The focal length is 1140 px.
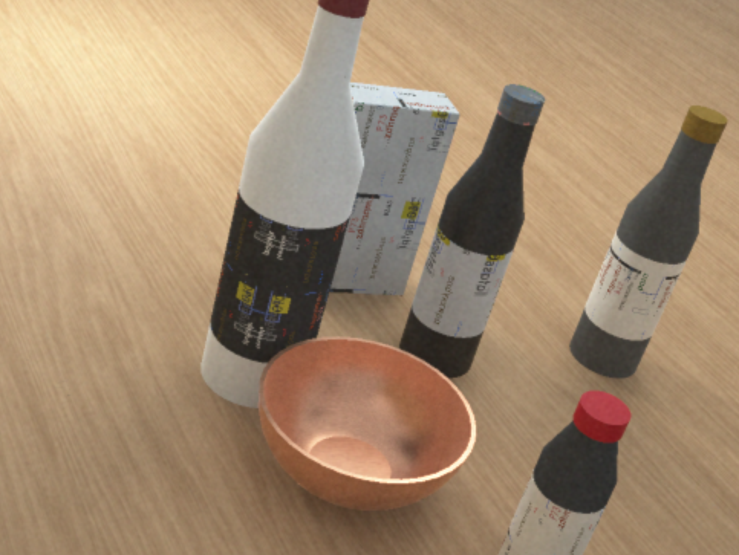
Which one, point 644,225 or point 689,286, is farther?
point 689,286

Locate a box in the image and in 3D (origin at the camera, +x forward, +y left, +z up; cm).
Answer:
(392, 185), at (90.7, -1.8, 7.3)

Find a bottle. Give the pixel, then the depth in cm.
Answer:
(647, 254), 88.7 cm

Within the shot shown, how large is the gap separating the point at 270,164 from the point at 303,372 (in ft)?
0.523

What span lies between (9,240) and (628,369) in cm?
51.1

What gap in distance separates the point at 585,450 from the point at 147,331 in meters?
0.356

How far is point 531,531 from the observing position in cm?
67.4

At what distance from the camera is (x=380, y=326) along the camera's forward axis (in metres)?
0.928

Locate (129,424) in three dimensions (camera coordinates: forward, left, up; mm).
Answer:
(758, 159, -97)

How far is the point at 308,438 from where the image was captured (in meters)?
0.782

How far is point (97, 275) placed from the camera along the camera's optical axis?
0.891m

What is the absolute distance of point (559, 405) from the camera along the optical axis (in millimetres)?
896

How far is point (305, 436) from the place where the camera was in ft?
2.567

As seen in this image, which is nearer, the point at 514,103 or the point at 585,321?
the point at 514,103

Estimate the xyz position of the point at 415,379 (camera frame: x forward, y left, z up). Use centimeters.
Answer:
(80.3, -3.2, -7.2)

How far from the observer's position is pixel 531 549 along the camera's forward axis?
67.8 cm

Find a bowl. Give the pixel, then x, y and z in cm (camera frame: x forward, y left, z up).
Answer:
(363, 422), at (80.6, 0.4, -10.2)

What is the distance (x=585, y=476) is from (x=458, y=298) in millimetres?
233

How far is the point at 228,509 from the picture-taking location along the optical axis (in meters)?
0.715
